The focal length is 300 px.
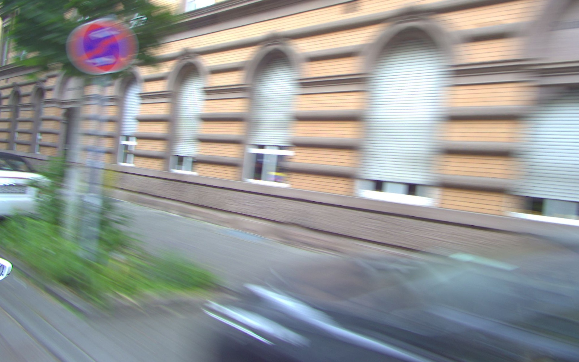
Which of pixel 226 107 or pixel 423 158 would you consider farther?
pixel 226 107

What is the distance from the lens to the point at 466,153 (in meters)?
5.09

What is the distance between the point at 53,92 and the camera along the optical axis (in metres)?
13.3

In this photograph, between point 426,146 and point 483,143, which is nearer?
point 483,143

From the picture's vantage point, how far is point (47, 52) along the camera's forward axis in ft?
11.7

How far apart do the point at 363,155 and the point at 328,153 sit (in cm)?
76

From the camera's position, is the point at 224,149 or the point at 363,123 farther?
the point at 224,149

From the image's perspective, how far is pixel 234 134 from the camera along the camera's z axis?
310 inches

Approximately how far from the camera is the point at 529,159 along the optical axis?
5.06m

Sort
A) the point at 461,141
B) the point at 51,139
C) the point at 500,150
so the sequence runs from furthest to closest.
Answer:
1. the point at 51,139
2. the point at 461,141
3. the point at 500,150

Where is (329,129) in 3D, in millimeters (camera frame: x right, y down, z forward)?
(838, -1246, 6477)

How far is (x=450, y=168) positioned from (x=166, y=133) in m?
8.15

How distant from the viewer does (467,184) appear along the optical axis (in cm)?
502

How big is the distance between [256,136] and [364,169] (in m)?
3.10

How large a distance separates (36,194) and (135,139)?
6.09m

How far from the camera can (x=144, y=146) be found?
32.9 feet

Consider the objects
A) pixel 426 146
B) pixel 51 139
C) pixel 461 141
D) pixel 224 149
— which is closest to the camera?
pixel 461 141

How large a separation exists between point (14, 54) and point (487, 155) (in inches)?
279

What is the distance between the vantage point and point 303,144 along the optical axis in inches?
266

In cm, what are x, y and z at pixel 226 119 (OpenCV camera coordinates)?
(-174, -180, 807)

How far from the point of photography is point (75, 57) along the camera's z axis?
3.31 m

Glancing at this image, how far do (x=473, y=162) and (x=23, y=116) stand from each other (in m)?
20.6

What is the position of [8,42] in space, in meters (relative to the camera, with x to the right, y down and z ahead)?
(-3.69, -1.84, 3.89)
